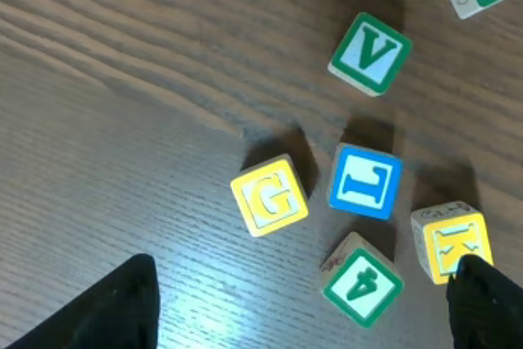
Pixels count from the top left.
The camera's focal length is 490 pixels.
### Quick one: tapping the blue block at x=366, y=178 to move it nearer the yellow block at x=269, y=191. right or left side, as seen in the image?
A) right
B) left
A)

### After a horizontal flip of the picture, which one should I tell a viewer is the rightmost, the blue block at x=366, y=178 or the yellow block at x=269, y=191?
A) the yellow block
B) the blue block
A)

